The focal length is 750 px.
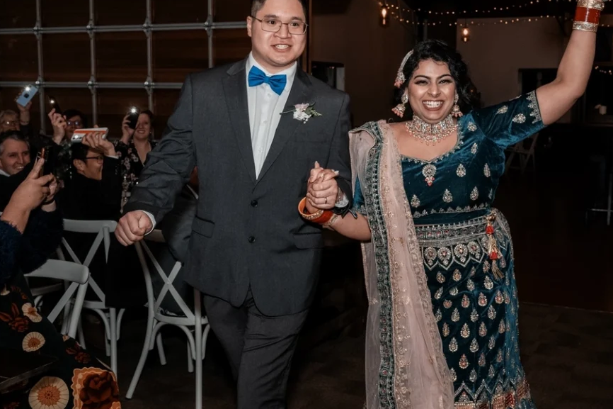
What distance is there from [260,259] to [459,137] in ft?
2.44

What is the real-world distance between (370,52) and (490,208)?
33.7 feet

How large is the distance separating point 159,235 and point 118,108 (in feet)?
13.1

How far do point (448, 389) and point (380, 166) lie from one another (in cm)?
71

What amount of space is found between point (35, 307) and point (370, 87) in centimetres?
1043

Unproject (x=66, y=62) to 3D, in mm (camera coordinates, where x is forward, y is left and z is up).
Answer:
(7643, 2398, 1433)

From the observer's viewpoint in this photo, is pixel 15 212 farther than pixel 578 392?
No

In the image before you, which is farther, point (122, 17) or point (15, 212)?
point (122, 17)

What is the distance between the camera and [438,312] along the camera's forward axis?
7.61 feet

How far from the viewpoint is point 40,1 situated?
302 inches

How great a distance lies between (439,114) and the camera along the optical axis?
2.36 m

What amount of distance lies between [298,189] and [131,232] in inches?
19.9

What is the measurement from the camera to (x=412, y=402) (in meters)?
2.26

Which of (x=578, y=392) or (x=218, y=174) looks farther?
(x=578, y=392)

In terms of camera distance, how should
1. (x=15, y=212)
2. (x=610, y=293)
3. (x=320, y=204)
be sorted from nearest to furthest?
(x=320, y=204)
(x=15, y=212)
(x=610, y=293)

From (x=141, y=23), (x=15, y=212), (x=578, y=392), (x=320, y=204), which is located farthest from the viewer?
(x=141, y=23)

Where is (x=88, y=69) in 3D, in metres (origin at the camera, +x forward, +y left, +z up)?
(7.54, 2.15, 1.35)

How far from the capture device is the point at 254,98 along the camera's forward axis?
2.35 metres

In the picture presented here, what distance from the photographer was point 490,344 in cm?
234

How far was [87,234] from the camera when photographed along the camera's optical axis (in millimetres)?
4115

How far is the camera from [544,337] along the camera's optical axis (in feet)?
14.8

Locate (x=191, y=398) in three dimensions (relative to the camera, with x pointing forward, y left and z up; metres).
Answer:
(3.71, 0.56, -0.94)

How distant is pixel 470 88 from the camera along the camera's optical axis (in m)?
2.47
